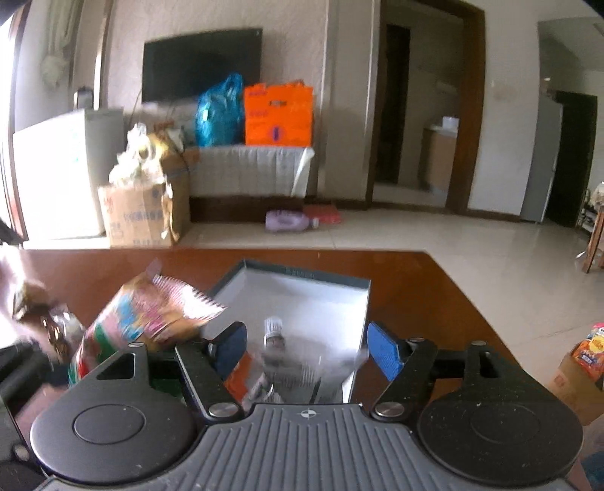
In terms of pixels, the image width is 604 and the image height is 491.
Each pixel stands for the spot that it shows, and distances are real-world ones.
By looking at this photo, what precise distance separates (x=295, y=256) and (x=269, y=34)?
6.523 feet

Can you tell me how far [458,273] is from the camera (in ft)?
4.555

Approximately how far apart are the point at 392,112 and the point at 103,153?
3041 mm

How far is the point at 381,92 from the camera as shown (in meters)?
1.822

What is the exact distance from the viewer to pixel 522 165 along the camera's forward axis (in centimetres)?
212.5

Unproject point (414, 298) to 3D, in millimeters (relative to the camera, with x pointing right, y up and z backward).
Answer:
(147, -57, -372)

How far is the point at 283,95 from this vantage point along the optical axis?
141.8cm

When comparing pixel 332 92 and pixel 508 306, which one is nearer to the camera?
pixel 508 306

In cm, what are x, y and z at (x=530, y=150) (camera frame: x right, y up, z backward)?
(225.5, 109.1, -205.0)

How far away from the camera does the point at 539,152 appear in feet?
6.781

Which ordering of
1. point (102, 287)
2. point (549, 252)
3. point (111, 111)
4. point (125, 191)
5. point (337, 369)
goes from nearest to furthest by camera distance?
1. point (337, 369)
2. point (102, 287)
3. point (125, 191)
4. point (111, 111)
5. point (549, 252)

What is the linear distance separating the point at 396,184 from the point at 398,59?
5.311 ft

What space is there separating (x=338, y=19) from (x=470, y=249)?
6.287 ft

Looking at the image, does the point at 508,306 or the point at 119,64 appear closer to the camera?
the point at 508,306

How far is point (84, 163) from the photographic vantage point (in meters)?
1.257

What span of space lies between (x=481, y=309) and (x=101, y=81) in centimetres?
307.4

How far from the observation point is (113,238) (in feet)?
4.484

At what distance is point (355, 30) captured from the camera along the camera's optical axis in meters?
1.557

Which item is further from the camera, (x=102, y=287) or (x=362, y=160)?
(x=362, y=160)

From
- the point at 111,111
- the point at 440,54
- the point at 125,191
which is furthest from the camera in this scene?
the point at 440,54

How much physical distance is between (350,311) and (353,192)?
1961mm

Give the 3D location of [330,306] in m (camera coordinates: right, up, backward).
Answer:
(0.024, -0.057, -0.323)

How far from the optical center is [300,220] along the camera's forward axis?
166.2 cm
